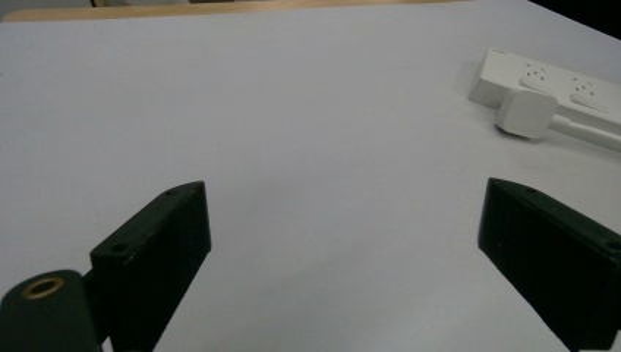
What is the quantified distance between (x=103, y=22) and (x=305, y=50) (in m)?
0.212

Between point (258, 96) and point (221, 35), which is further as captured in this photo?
point (221, 35)

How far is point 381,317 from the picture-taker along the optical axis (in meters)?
0.149

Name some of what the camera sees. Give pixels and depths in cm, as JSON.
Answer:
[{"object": "strip", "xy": [555, 78], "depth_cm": 30.4}]

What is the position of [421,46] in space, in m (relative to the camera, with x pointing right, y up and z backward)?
(0.135, 0.156, -0.381)

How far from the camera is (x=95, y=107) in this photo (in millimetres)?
230

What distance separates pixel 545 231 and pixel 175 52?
32.1 cm

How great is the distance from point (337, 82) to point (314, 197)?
14.4 centimetres

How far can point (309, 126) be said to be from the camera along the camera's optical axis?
0.245 meters

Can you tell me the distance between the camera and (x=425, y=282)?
0.539 feet

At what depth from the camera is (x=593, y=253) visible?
0.060 m

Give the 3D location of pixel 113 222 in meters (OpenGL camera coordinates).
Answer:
(-0.103, -0.025, -0.167)

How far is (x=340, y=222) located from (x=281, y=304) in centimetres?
5.9

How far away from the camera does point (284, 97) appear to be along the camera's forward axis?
10.59 inches

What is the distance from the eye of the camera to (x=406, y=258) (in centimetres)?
17.3

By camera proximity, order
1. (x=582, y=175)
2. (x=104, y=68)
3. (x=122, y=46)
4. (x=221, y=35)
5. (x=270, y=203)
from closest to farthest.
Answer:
1. (x=270, y=203)
2. (x=582, y=175)
3. (x=104, y=68)
4. (x=122, y=46)
5. (x=221, y=35)

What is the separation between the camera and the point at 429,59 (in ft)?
1.180

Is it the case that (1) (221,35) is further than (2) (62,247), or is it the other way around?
(1) (221,35)
